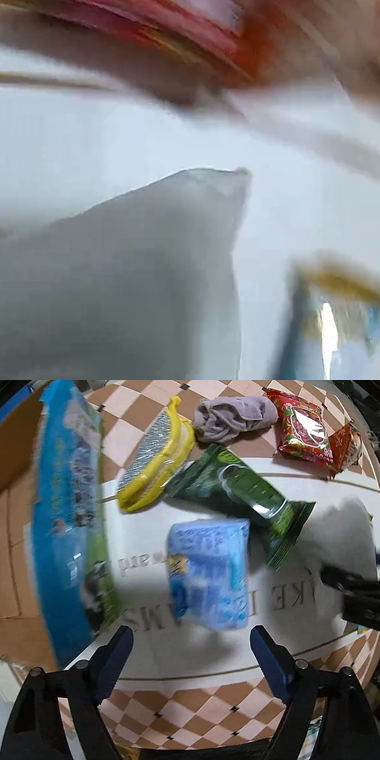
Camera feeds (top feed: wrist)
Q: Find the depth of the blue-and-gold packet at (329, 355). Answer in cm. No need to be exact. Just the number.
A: 17
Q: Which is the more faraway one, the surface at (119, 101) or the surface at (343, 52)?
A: surface at (343, 52)
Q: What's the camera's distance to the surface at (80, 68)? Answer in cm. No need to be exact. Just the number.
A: 17
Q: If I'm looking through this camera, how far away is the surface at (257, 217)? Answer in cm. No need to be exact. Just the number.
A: 18
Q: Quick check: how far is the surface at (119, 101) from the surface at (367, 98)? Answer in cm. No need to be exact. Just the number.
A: 13
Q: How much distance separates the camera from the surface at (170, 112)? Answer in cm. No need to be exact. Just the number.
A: 18
